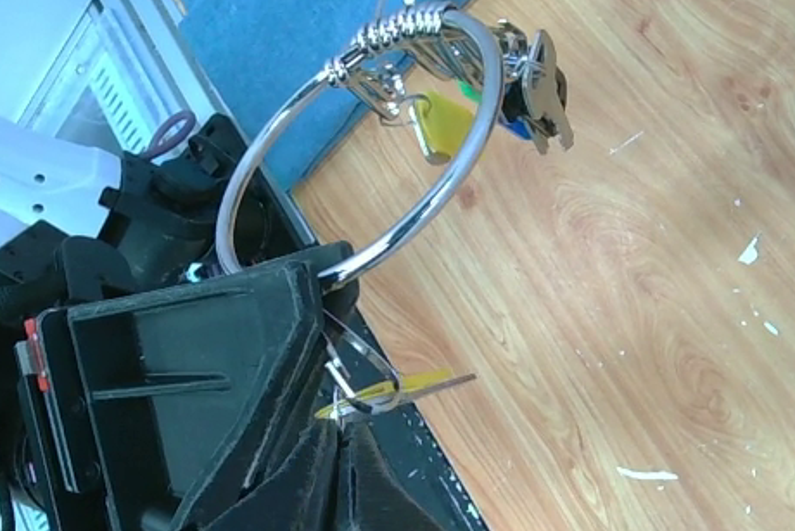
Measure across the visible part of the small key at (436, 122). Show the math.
True span: about 2.2 cm
Edges: (421, 152), (450, 99)
Apparent span = sqrt((450 - 421)^2 + (152 - 99)^2) = 60 px
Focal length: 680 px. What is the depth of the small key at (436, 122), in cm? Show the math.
Depth = focal length * true span / apparent span = 680 * 2.2 / 60 = 24.9 cm
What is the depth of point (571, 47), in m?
0.409
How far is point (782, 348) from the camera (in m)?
0.355
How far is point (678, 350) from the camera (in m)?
0.384
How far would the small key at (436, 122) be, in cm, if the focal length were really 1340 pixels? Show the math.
Depth = focal length * true span / apparent span = 1340 * 2.2 / 60 = 49.1 cm
